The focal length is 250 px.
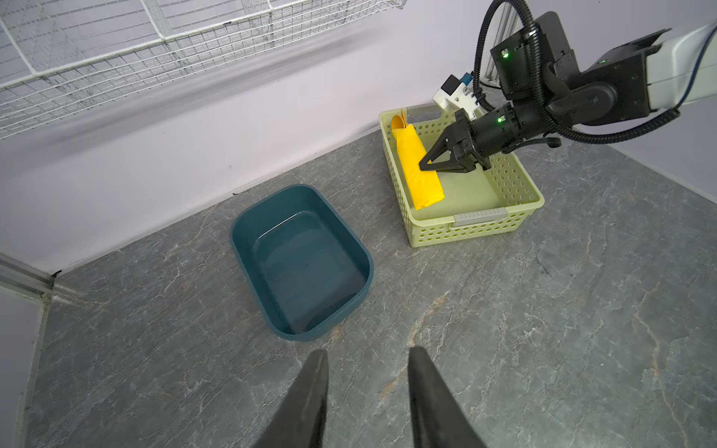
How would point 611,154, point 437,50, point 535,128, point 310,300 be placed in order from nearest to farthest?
point 535,128 < point 310,300 < point 611,154 < point 437,50

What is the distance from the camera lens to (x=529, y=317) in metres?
0.372

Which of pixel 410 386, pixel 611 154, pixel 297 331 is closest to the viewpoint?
pixel 410 386

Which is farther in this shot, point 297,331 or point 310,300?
point 310,300

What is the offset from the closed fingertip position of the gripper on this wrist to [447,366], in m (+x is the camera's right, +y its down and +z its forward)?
(0.116, 0.136, 0.250)

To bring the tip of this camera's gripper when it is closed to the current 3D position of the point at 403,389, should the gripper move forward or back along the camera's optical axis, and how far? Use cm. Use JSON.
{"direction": "forward", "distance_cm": 23.9}

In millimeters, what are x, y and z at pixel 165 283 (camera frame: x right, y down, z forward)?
(-354, 106, 449)

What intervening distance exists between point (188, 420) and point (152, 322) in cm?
16.7

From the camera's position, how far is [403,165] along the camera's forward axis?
47.6 cm

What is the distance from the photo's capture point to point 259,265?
44.5 centimetres

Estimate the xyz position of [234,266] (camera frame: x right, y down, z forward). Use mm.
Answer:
(-235, 78, 459)

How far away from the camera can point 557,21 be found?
289mm

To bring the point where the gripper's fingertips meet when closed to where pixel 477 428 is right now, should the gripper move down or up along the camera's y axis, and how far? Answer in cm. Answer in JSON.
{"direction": "down", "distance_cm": 18.5}

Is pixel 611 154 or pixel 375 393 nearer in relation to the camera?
pixel 375 393

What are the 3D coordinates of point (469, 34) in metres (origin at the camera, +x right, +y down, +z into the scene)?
(0.282, -0.463, 0.671)

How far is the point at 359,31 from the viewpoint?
52.1 cm

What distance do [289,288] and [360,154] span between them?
1.095ft

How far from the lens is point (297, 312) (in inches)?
15.67

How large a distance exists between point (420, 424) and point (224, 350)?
1.309ft

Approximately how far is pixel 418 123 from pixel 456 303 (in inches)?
14.64

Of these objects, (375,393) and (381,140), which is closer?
(375,393)

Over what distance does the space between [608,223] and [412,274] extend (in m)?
0.366

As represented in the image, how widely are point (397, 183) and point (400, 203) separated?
0.112 ft

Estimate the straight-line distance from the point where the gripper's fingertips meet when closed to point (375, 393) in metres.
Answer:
0.290

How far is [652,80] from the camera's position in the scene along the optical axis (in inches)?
9.16

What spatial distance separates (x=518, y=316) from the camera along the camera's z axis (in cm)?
37.4

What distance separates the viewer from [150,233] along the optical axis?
522mm
